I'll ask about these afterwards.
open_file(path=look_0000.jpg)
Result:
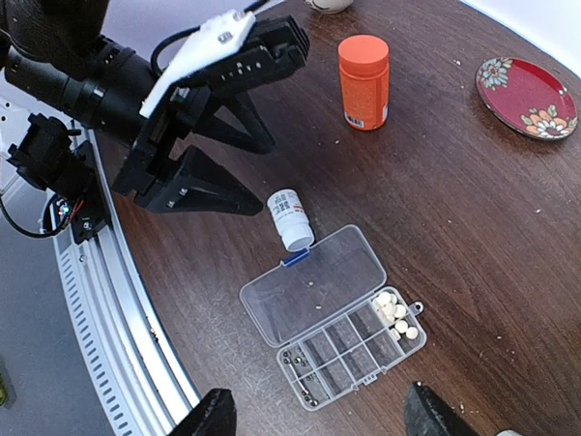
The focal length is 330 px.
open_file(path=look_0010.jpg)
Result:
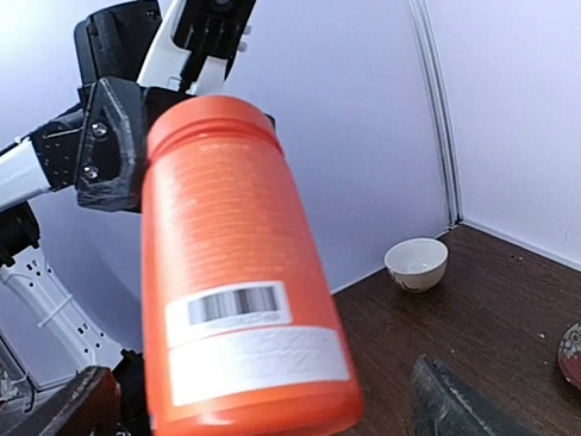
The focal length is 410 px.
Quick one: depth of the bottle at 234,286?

Around 3.5 inches.

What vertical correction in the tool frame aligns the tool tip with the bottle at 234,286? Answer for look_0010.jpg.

1.1 inches up.

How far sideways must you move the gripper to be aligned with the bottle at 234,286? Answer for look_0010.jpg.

0.3 inches to the left.

